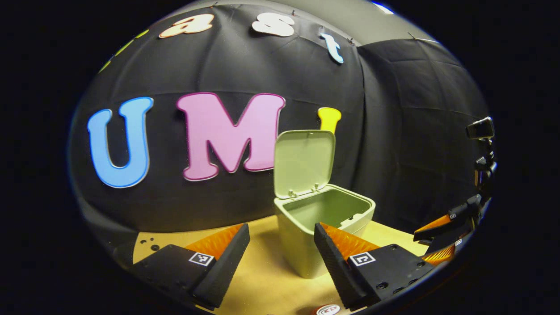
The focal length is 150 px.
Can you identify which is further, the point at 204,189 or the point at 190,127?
the point at 204,189

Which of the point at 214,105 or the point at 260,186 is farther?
the point at 260,186

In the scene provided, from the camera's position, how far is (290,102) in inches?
19.93

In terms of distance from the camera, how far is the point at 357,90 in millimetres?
691

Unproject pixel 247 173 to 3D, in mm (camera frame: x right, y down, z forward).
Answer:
(-114, 64, 493)

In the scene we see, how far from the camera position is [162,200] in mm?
347

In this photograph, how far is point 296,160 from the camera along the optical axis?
1.153 ft

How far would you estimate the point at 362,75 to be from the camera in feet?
2.270

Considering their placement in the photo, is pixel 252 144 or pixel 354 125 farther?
pixel 354 125

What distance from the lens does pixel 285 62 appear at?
0.452 m

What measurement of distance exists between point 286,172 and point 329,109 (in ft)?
1.485

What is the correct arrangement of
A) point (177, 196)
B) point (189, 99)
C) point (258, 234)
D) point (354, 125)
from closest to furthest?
point (189, 99), point (177, 196), point (258, 234), point (354, 125)

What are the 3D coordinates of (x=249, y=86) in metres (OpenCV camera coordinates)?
(-0.103, -0.272, 0.418)

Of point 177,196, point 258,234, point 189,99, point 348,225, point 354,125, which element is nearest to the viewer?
point 348,225

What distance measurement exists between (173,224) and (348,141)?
954mm

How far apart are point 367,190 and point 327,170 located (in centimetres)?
63.4

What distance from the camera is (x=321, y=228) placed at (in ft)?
0.409

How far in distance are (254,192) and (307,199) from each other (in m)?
0.230

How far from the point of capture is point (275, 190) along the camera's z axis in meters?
0.347

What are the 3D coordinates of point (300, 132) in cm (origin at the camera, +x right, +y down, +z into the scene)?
(5.0, -6.8, 33.8)

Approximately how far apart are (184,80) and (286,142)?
386mm

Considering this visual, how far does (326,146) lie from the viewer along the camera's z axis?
38.0 cm

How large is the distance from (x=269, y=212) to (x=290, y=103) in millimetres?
531
